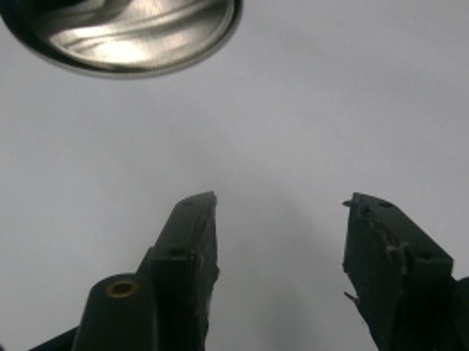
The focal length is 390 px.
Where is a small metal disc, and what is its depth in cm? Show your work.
Location: (109, 34)
Opposite edges: (15, 35), (230, 35)
Span in the image = 230 - 15 = 215 px
Actual span ≈ 12.2 cm
Depth = focal length · actual span / span in the image = 390 · 12.2 / 215 = 22.1 cm
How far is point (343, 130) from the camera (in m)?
0.22
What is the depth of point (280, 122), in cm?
21.6
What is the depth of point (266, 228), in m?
0.19
